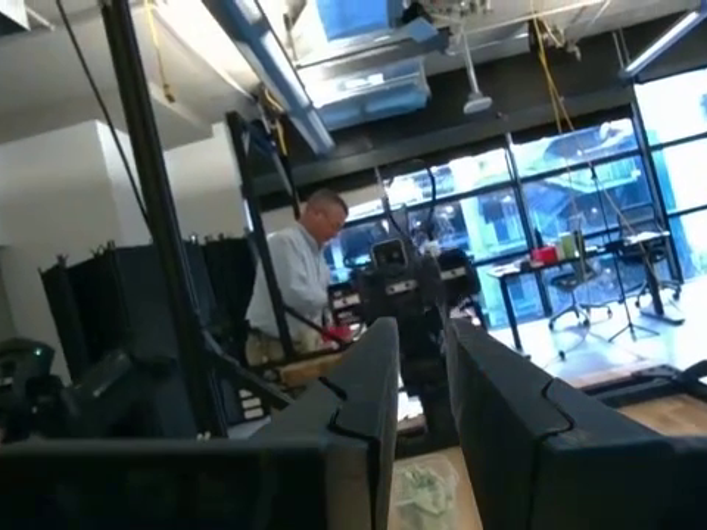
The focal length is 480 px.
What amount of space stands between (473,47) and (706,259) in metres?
2.873

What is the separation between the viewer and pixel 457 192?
458.8 cm

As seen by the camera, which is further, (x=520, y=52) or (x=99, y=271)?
(x=520, y=52)

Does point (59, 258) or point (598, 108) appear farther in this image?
point (598, 108)

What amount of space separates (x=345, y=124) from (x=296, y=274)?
305.4 centimetres

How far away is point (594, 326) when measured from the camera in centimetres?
389.1

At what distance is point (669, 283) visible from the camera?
4.171 metres

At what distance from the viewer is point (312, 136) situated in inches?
168.45

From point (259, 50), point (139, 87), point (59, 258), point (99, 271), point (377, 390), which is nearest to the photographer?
point (377, 390)

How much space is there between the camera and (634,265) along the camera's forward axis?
3.976m

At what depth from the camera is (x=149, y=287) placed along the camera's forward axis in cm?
341.7

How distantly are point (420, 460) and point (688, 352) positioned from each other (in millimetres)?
3111

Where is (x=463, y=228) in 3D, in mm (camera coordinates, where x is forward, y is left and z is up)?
(4594, -1064, 350)

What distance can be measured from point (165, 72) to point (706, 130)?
4.671 metres

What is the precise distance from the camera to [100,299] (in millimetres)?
3249

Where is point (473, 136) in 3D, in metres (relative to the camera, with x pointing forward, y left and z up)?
(4.537, -1.154, 1.238)

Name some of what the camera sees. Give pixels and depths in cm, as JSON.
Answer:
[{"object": "person", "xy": [304, 265], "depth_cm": 195.6}]

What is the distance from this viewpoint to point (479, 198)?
4556mm
